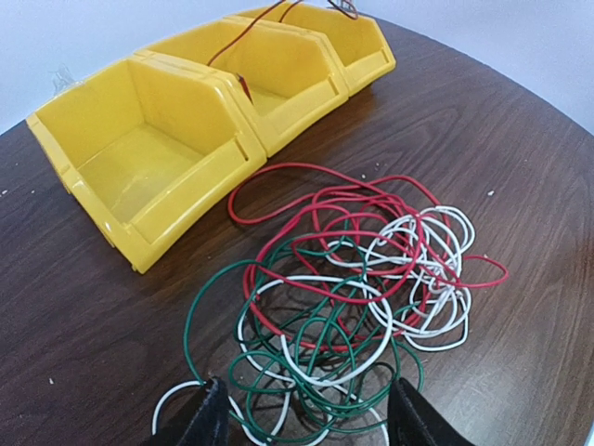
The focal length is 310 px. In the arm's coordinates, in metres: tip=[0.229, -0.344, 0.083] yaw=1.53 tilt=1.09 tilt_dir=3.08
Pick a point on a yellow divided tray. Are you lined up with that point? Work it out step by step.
Yellow divided tray: at (149, 141)
Going straight down, the gripper lands at: (300, 413)
Offset right in the picture ≈ -0.150 m
Offset up in the picture ≈ 0.217 m
Picture right, in the arm's axes = (cos(yaw), sin(yaw)) = (cos(1.53), sin(1.53)) = (0.041, 0.999)
Picture up, in the arm's axes = (-sin(yaw), cos(yaw)) = (-0.999, 0.041)
Move = offset right × picture right + offset up × picture up = -0.150 × (0.041, 0.999) + 0.217 × (-0.999, 0.041) = (-0.223, -0.141) m
Goal = tip + move = (0.229, -0.344) + (-0.223, -0.141) = (0.006, -0.485) m
Distance to move = √((-0.223)² + (-0.141)²) = 0.264 m
Lined up (within 0.02 m)? 0.264 ≥ 0.02, so no
